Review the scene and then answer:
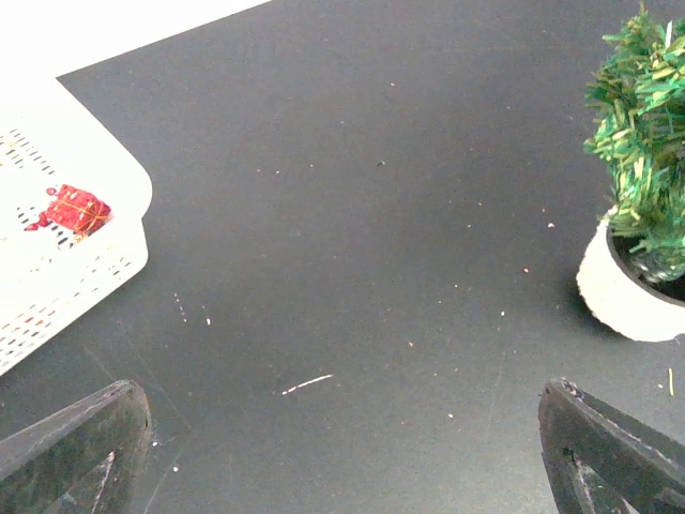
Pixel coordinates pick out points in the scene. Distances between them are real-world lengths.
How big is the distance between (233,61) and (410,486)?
19.69 inches

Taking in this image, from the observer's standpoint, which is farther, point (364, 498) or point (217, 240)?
point (217, 240)

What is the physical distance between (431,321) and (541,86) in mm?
334

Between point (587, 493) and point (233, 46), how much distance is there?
0.58 m

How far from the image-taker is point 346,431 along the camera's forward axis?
0.32 m

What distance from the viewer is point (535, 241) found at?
39.8 centimetres

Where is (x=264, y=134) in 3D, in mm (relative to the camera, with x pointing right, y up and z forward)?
(-87, 138, 462)

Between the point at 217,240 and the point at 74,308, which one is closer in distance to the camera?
the point at 74,308

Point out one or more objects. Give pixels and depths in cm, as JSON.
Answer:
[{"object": "red gift ornament", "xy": [73, 209], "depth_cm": 36.5}, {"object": "tree", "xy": [642, 161], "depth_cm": 22.7}]

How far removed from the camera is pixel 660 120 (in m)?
0.22

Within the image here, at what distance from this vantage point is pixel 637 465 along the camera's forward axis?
6.2 centimetres

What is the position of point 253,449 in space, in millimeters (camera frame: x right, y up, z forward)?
(-68, -143, 315)

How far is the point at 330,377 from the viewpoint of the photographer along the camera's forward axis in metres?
0.34

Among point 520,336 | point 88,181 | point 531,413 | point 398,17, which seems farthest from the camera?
point 398,17

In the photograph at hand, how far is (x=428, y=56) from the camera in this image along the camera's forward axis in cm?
52.2

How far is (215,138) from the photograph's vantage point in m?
0.46

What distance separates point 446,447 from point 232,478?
0.527 feet

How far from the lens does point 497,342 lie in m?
0.35
